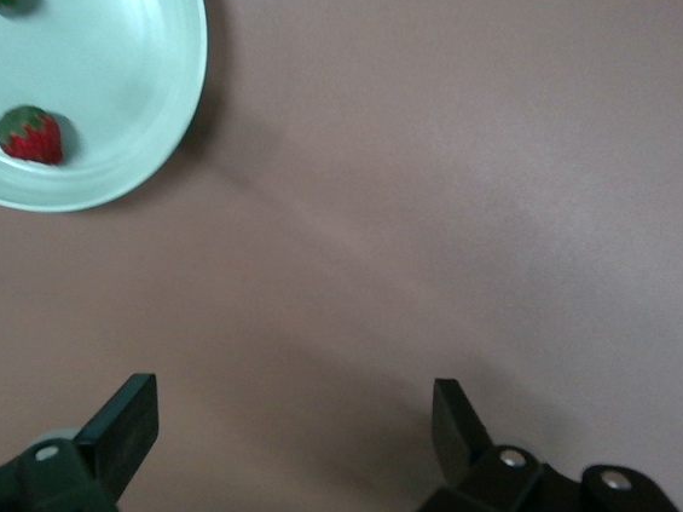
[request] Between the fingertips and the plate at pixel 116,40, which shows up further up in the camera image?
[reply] the plate at pixel 116,40
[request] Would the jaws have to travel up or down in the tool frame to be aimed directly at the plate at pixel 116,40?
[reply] up
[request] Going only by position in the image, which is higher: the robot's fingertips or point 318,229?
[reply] point 318,229
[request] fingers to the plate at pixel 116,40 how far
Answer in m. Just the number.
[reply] 0.221
